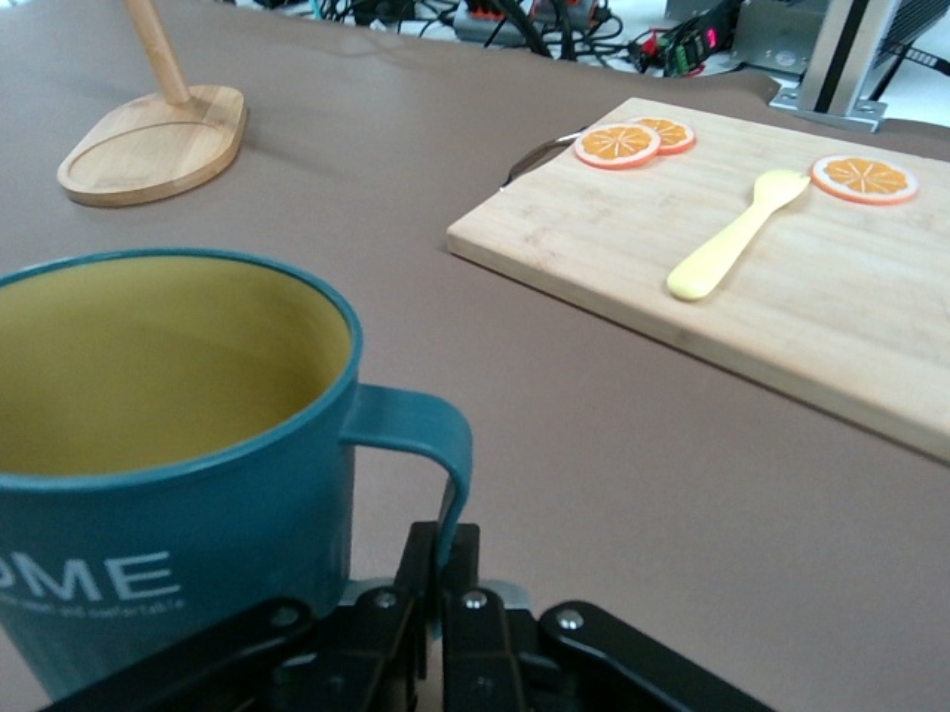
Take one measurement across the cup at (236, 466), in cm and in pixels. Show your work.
True size: about 7.7 cm
Edges: (236, 252), (236, 611)
Size in the image = 611 - 252 = 359 px
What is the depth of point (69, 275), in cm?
12.4
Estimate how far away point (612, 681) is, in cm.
9.6
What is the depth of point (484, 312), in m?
0.317
